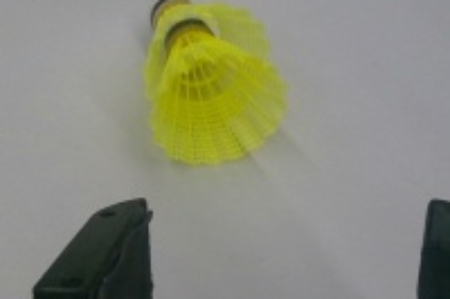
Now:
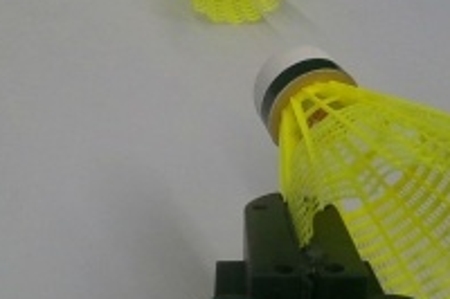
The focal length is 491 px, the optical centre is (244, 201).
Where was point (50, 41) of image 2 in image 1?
[3, 214]
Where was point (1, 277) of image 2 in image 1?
out of view
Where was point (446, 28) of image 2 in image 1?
[448, 143]
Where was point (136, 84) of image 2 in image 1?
hidden
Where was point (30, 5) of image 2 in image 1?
out of view
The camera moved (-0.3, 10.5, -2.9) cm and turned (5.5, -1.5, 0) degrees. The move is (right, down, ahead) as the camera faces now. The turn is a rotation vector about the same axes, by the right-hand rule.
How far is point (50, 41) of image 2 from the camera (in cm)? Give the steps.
Match in image 1: (3, 214)
Lens distortion: small
Without the rotation = (3, 214) rotated by (-5.5, 1.5, 0) degrees = (17, 261)
Shift in y = 261 - 41 = 220 px
Pixels from centre = 261 - 201 = 60 px
Depth = (focal length · move down - pixels from centre · move ahead) / shift = (491 · 10.5 - 60 · (-2.9)) / 220 = (5155.5 - (-174)) / 220 = 5329.5 / 220 = 24.2 cm
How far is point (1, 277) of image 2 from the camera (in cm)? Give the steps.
Match in image 1: out of view, so can't triangulate
Depth by eye ≈ 16.6 cm
